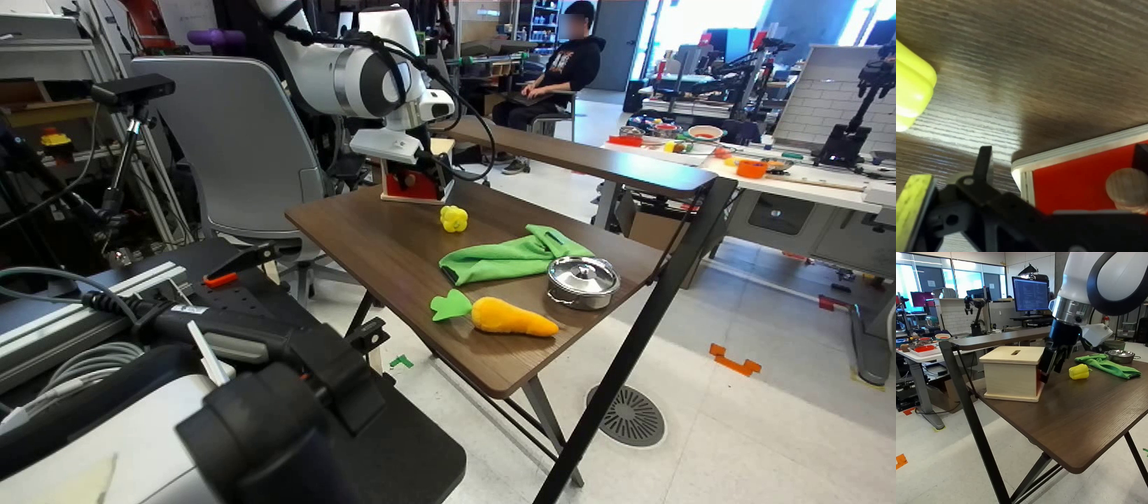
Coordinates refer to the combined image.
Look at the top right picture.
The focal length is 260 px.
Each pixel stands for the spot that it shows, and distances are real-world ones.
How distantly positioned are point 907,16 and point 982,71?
5.1 cm

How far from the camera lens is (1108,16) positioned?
14.3 centimetres

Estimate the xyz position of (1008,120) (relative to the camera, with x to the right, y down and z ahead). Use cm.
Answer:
(-1.0, -0.4, 18.4)

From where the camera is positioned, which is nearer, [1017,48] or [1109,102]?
[1017,48]

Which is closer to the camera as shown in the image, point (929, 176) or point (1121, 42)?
point (929, 176)

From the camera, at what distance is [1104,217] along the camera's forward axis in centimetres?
9.4

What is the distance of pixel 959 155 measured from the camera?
204 mm

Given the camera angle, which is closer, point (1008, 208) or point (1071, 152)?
point (1008, 208)

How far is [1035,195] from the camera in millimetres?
176

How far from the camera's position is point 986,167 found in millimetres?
128

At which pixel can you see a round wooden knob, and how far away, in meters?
[1128,186], 0.146 meters

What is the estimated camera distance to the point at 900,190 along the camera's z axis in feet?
0.754

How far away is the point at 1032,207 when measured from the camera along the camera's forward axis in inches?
3.54

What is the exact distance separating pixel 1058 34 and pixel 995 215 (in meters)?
0.108

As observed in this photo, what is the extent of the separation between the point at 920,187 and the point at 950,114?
0.083 m

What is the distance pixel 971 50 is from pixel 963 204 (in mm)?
91

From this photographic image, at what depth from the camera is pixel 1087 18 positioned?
14.4 centimetres

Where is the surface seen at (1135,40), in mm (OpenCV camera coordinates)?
(67, -50, 151)
